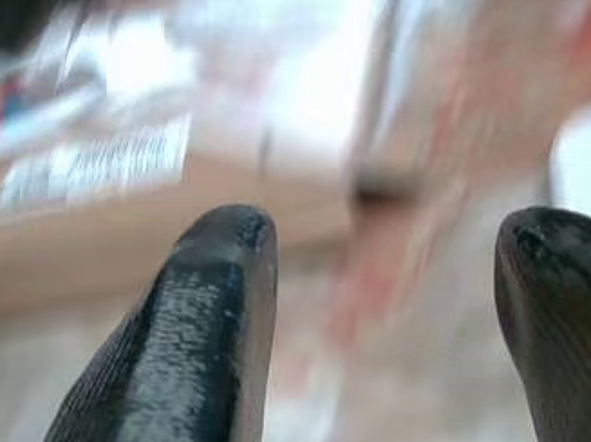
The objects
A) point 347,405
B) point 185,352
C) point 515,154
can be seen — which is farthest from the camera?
point 515,154

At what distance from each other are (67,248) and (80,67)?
0.669 feet

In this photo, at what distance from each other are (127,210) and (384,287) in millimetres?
119

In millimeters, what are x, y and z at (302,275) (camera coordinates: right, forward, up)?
(2, 251, -19)

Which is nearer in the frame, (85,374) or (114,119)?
(85,374)

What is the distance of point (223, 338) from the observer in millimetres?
62

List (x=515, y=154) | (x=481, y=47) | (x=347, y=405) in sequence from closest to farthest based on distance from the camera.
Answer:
1. (x=347, y=405)
2. (x=515, y=154)
3. (x=481, y=47)

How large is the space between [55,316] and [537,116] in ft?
0.69

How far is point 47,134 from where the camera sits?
40.2cm

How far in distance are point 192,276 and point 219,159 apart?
251mm

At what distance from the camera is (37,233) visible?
0.988ft

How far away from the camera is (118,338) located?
65mm

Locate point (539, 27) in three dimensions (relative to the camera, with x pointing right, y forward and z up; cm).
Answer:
(13.0, 39.9, 10.4)

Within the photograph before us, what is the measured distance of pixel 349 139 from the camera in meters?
0.31

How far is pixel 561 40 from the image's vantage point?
1.242ft

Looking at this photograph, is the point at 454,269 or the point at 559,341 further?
the point at 454,269

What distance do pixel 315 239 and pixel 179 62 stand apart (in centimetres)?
23.6

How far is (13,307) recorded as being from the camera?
10.52 inches

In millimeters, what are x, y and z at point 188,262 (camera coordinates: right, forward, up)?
(-11, 72, -4)

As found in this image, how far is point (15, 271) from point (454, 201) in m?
0.17

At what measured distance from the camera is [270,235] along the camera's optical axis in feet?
0.30

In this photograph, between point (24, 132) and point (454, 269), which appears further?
point (24, 132)

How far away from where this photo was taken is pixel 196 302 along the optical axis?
0.07 metres
